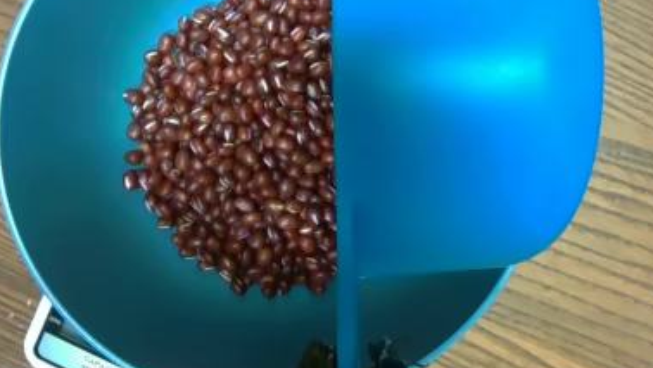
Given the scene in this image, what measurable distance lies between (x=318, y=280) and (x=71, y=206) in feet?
0.30

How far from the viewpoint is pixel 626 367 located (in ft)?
0.89

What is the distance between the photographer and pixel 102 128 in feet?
0.70

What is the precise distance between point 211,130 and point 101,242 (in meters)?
0.06

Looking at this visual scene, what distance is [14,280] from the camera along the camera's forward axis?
0.28 meters

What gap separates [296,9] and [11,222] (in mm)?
121

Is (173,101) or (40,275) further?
(173,101)

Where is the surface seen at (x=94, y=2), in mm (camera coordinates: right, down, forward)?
(-76, -60, 188)

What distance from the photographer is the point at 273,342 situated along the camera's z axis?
0.675ft

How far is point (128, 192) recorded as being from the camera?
222 millimetres

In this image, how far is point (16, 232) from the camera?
0.17 m

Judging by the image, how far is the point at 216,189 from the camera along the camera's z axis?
0.716ft

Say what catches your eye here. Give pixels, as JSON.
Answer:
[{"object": "small blue plastic scoop", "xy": [467, 87]}]

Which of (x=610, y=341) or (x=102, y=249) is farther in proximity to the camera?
(x=610, y=341)

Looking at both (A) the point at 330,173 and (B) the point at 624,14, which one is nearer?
(A) the point at 330,173

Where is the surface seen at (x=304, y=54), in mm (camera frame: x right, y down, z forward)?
(-8, -49, 211)

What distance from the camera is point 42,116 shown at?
0.610 ft

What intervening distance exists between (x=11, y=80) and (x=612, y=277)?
0.27 m
